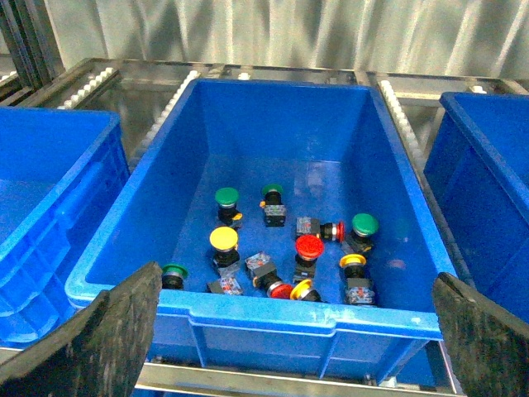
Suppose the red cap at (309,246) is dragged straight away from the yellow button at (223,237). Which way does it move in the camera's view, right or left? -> Right
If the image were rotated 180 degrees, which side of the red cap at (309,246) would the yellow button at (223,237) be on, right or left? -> Right
